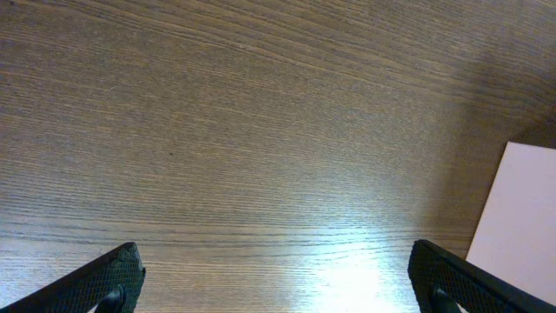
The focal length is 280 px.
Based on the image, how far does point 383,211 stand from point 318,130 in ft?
0.35

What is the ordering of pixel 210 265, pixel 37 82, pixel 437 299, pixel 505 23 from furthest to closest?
1. pixel 505 23
2. pixel 210 265
3. pixel 37 82
4. pixel 437 299

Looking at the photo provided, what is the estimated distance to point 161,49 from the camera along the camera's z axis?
20.1 cm

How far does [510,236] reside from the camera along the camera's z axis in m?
0.27

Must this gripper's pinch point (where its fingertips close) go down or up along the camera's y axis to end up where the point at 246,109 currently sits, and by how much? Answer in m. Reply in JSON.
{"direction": "up", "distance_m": 0.072}

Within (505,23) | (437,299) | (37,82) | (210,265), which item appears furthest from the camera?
(505,23)

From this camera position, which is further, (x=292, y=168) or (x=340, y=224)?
(x=340, y=224)

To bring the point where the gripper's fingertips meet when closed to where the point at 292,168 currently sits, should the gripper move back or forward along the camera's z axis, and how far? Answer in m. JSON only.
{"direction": "forward", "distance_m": 0.148}

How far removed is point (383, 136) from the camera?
258 millimetres

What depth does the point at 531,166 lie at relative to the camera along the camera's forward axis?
0.887 ft

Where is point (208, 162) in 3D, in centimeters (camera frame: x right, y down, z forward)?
(-5.6, 0.4, 22.5)

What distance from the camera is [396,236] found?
286 mm

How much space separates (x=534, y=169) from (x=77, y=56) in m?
0.40

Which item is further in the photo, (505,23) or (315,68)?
(505,23)

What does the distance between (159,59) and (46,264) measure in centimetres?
17.7

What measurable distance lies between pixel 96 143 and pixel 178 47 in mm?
91

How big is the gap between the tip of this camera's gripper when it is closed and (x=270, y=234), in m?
0.16

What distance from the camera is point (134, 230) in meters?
0.22

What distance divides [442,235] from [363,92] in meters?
0.18

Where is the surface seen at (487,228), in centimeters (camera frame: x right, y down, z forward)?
(22.2, 7.5, 29.6)

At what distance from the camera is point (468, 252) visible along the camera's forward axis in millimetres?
312

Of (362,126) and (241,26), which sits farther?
(362,126)

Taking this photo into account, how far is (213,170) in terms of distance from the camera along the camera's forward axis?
0.23 meters

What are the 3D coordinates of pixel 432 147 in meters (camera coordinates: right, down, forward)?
(0.150, -0.009, 0.274)

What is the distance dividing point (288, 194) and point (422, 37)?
182 mm

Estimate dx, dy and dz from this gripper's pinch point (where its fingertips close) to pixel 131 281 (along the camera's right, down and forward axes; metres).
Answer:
(-0.046, 0.006, -0.007)

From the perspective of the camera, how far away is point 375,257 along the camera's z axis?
0.28m
